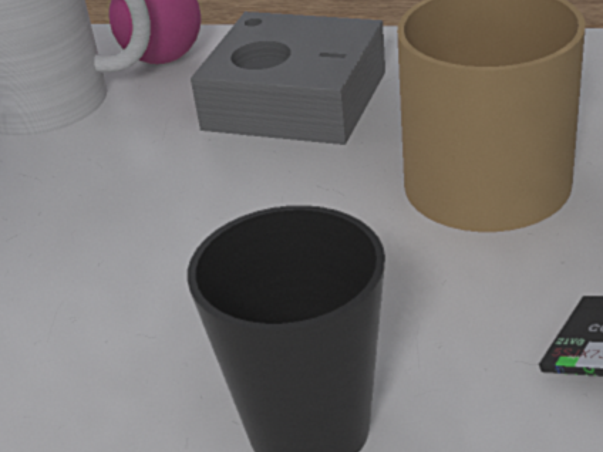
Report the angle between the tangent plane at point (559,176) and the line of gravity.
0 degrees.
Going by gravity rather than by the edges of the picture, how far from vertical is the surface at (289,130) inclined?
0 degrees.
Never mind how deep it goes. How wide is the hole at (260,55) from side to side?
3.4 cm.
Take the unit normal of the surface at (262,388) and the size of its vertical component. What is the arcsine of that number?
7 degrees.
